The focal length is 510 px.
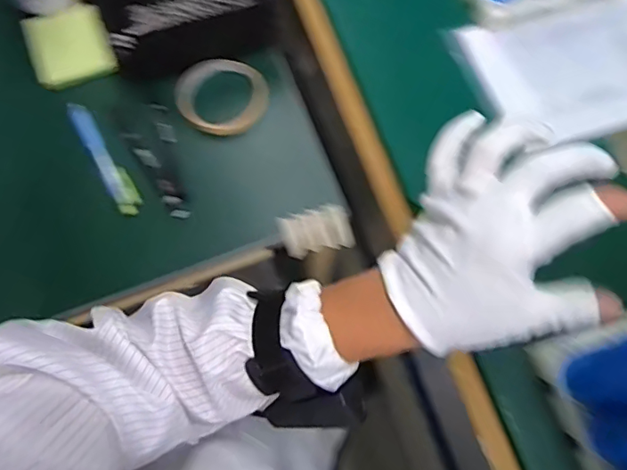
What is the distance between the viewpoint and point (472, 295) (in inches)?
11.24

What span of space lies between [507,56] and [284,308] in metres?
0.370

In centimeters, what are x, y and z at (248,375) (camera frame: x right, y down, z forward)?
(-4.3, 9.2, 33.4)

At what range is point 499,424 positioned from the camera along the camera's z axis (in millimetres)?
411

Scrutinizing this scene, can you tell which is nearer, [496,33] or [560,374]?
[560,374]

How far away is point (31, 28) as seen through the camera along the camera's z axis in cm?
56.0

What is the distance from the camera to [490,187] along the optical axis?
0.288 m

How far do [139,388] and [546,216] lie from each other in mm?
256

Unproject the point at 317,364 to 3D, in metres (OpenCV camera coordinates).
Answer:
(0.002, 0.078, 0.311)

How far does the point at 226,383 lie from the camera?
0.329m

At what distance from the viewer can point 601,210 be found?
264mm

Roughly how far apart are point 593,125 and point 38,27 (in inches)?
23.28

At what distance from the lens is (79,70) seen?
1.808ft

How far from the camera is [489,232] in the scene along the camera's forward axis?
0.273m

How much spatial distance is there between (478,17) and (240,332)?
1.350ft

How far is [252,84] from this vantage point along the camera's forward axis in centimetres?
54.0

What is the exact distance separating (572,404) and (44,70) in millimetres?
585

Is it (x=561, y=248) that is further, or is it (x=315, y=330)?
(x=315, y=330)

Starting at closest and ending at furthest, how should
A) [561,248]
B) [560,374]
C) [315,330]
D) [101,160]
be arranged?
1. [561,248]
2. [315,330]
3. [560,374]
4. [101,160]

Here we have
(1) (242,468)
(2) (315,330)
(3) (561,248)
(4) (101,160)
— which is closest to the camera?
(3) (561,248)

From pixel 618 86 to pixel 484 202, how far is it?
0.320 m

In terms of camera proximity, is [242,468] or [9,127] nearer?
[242,468]

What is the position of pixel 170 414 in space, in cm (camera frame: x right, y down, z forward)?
(-8.9, 11.1, 31.9)
